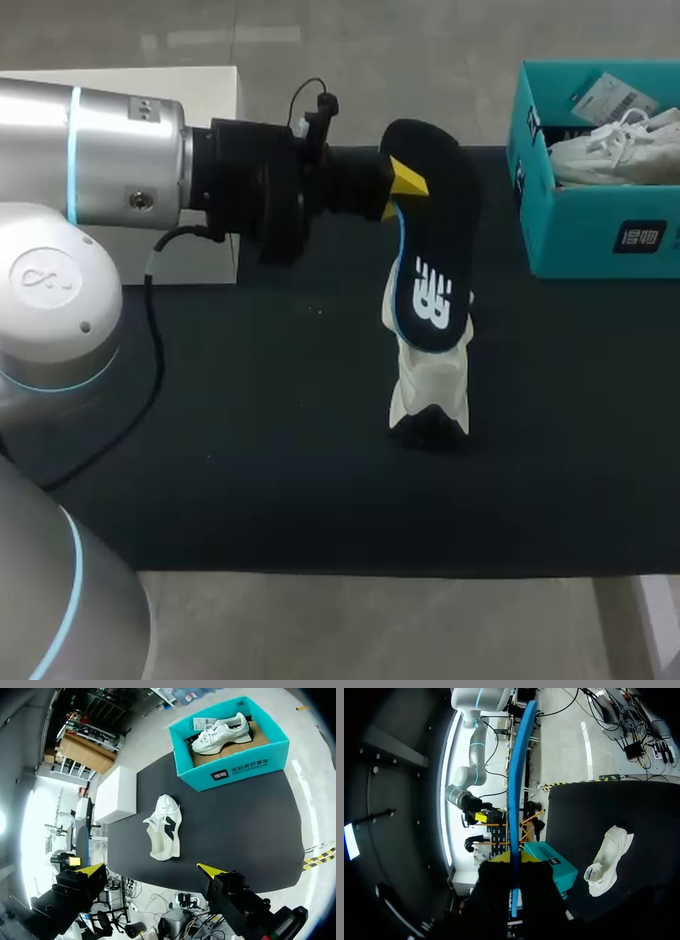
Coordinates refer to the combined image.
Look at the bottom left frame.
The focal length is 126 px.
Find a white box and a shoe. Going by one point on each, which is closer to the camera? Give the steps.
White box: pixel (116, 795), depth: about 68.9 cm
Shoe: pixel (164, 827), depth: about 48.7 cm
Comparison: 48.7 < 68.9
Closer to the camera: shoe
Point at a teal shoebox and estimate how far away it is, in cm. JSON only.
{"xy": [233, 771], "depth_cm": 31.3}
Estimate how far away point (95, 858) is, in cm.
312.2
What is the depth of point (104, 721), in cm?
303.5
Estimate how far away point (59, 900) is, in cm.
4.8
